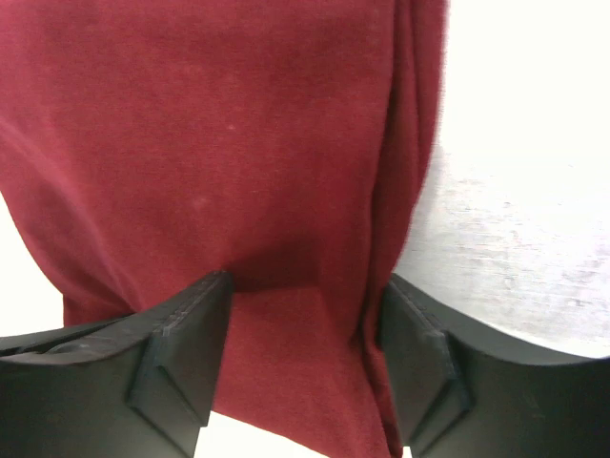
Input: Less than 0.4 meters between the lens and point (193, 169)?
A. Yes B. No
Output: A
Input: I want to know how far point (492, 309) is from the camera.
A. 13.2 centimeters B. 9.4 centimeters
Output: A
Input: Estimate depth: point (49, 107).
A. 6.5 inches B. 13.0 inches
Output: A
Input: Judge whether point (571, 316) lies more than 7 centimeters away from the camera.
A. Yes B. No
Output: A
